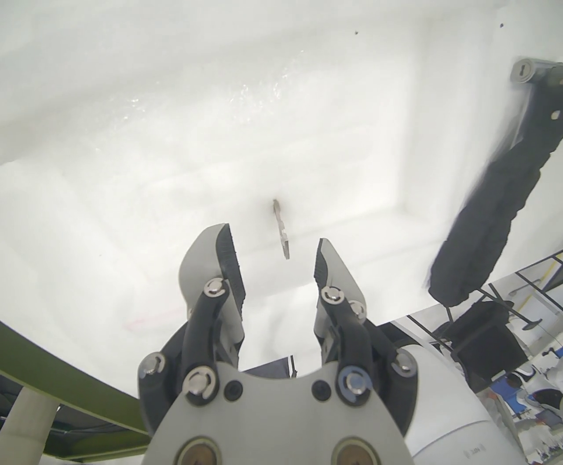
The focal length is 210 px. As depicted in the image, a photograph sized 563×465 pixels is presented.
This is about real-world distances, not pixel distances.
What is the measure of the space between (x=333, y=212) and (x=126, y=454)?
863 mm

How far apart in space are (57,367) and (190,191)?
393mm

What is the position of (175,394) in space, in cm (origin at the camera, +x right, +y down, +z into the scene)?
(-3.3, 4.9, 6.5)

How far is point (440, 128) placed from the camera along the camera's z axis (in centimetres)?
11.8

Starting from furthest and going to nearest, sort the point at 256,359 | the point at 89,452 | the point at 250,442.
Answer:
the point at 89,452 → the point at 256,359 → the point at 250,442

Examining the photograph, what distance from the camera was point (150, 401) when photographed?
6.1cm

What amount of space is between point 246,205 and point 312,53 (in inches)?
3.59

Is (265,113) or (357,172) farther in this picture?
(357,172)

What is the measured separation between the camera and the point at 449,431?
335 mm

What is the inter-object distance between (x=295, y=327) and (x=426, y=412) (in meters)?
0.34

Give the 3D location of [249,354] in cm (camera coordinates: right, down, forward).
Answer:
(-3.9, 15.8, 29.1)

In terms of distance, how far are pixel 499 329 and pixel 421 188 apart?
5.437 feet

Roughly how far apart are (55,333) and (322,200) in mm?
287

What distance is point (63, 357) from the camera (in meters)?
0.21

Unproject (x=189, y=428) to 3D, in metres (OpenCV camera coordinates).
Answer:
(-0.023, 0.048, 0.051)

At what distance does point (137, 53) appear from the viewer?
8.6cm

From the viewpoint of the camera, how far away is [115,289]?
17.0 cm

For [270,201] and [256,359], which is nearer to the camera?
[270,201]

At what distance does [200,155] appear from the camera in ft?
0.39

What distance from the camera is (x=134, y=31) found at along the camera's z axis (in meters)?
0.08

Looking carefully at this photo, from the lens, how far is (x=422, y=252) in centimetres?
24.0

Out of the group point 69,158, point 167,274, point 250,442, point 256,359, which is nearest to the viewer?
point 250,442

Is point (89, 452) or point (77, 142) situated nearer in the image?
point (77, 142)
